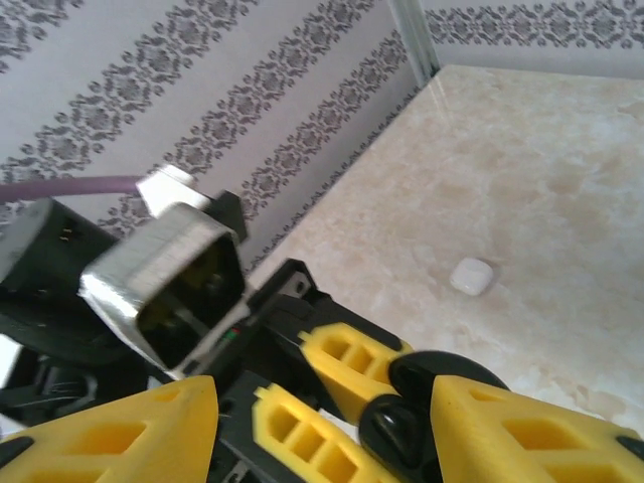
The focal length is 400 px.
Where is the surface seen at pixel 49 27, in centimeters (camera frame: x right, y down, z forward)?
(-33.6, -26.9, 48.3)

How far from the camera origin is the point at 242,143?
687 mm

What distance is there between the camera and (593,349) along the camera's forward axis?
1.300 ft

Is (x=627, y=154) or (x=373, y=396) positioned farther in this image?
(x=627, y=154)

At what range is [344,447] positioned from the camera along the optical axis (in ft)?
0.425

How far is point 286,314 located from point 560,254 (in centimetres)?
42.3

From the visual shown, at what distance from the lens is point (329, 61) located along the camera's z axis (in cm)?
72.3

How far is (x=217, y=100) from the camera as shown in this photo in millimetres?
635

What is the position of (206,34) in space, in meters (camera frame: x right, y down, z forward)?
(-0.172, -0.315, 0.586)

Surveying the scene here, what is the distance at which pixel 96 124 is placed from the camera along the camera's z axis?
1.806ft

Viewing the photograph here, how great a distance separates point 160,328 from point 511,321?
0.431 m

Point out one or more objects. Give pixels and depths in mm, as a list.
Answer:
- table (543,151): 561 mm

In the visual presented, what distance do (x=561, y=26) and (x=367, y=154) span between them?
356 millimetres

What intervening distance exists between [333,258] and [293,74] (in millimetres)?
331

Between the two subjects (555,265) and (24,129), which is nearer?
(555,265)

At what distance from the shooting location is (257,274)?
71.8cm

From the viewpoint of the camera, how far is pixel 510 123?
24.52 inches
